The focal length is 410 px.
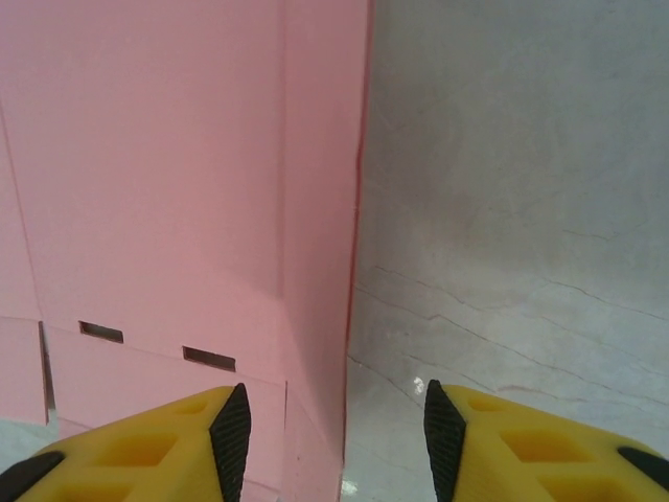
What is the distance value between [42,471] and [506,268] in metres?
0.119

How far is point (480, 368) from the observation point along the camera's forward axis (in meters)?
0.136

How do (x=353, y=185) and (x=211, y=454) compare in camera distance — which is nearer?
(x=211, y=454)

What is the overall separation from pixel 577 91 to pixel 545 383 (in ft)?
0.296

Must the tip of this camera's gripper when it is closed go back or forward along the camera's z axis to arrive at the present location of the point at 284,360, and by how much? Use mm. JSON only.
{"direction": "forward", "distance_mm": 48}

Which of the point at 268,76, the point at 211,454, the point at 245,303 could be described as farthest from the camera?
the point at 245,303

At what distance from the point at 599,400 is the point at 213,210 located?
140 millimetres

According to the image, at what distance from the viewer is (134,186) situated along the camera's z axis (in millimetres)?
132

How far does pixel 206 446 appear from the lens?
2.61 inches

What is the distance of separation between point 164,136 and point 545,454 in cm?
12.5

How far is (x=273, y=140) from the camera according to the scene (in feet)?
0.397

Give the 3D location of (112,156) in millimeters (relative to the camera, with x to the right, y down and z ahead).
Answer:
(-69, -31, 130)

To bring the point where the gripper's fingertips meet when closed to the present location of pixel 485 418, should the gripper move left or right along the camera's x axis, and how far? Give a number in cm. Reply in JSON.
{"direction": "right", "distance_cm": 2.6}

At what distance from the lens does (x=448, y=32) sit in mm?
108

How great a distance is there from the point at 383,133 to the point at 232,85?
0.046 m

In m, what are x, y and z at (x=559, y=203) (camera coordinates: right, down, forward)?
(0.066, -0.014, 0.117)

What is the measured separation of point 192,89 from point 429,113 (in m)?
0.069

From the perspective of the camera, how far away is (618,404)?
0.133 meters

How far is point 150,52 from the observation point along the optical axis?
119mm

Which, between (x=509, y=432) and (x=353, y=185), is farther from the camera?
(x=353, y=185)

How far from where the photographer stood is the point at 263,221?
128mm

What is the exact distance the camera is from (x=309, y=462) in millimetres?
152

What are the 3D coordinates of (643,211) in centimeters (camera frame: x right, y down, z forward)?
(8.8, -1.1, 11.5)

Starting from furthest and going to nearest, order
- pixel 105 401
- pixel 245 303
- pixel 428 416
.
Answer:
pixel 105 401
pixel 245 303
pixel 428 416

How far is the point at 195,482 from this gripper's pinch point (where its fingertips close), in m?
0.038

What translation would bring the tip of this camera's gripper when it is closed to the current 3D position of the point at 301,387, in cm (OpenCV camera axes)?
(-1.1, 1.2, 5.0)
